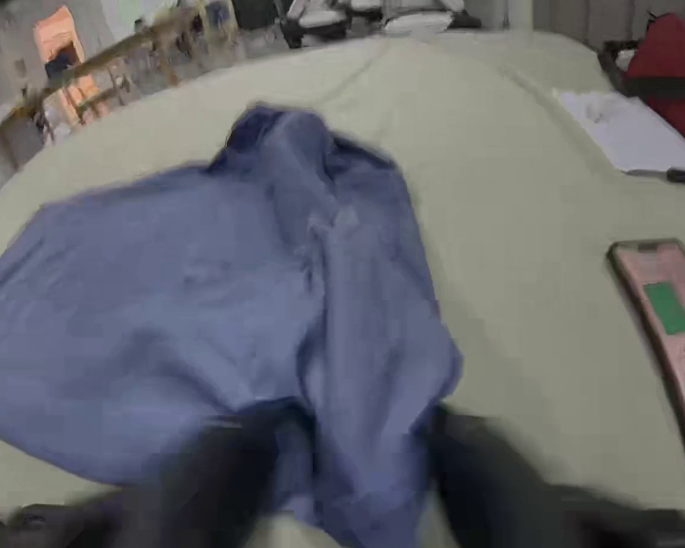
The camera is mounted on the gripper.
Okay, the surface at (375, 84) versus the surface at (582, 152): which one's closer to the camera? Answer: surface at (582, 152)
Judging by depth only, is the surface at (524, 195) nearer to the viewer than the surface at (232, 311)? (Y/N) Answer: N
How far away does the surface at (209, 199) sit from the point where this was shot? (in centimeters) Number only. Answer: 29.9
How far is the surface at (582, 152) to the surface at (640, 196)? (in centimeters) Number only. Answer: 8.0
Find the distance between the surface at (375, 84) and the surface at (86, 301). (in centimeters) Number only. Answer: 49.0
